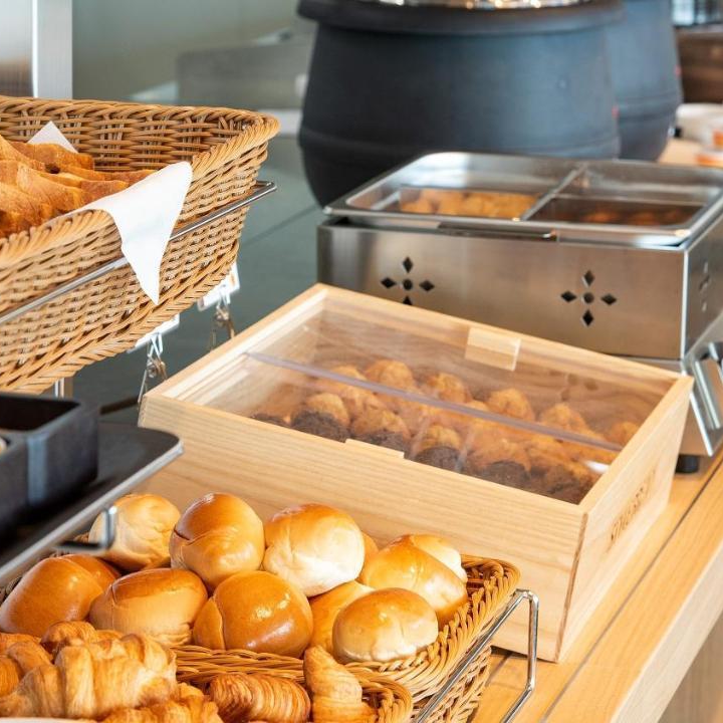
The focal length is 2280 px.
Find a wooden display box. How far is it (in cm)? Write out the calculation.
Pixel: (416, 486)
Opposite edges: (154, 390), (667, 490)
Span in pixels = sqrt((667 - 154)**2 + (490 - 390)**2) = 523 px
Real span ~ 37.9 cm
Distance = focal length * real span / span in pixels = 2280 * 37.9 / 523 = 165.2 cm
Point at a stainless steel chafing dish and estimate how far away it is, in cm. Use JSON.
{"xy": [572, 260], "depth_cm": 189.7}
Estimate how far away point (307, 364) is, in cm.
176.1
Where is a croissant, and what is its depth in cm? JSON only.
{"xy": [95, 681], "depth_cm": 126.0}
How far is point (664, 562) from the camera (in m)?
1.77
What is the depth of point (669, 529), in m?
1.84
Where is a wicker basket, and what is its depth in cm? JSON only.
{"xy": [403, 672], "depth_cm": 137.8}
